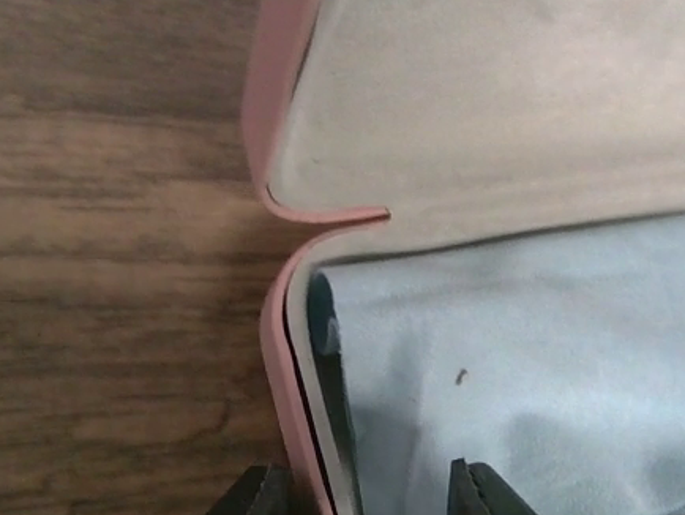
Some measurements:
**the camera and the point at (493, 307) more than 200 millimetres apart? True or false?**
false

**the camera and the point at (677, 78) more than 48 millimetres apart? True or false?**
true

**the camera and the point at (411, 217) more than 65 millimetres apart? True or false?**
true

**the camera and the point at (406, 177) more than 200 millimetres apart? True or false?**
false

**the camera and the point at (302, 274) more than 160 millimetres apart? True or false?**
false

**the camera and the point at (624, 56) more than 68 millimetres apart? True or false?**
true

